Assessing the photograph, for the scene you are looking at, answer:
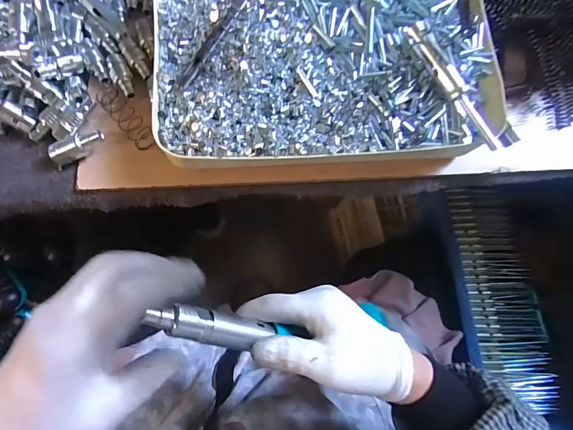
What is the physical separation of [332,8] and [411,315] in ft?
1.276

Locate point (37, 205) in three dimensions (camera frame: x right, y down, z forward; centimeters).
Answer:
(-24.8, -0.9, 32.2)

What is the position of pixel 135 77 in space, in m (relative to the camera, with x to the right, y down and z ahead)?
(-0.162, -0.146, 0.358)

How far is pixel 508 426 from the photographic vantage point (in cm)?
26.7

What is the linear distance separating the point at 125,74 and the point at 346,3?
0.233 metres

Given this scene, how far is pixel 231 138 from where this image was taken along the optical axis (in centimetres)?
30.0

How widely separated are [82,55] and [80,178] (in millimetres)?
137

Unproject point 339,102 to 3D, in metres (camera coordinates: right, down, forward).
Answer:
(0.046, -0.103, 0.330)

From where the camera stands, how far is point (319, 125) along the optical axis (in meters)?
0.322

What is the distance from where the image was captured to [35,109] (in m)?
0.337

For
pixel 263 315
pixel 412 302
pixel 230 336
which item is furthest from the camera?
pixel 412 302

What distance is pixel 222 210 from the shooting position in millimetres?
885

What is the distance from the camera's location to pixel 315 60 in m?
0.335

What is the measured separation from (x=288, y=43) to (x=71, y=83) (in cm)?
22.7

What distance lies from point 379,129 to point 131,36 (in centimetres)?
28.5

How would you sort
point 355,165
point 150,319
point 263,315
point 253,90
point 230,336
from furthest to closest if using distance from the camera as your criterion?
point 355,165 > point 253,90 > point 263,315 > point 230,336 > point 150,319

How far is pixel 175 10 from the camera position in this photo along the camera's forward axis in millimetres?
329

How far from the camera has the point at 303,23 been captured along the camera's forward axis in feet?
1.116

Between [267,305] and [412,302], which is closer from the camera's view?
[267,305]

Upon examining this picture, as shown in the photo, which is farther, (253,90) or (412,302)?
(412,302)

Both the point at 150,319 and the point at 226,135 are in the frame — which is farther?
the point at 226,135

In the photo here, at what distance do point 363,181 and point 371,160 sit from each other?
3.2 centimetres

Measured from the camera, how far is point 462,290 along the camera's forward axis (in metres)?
0.536
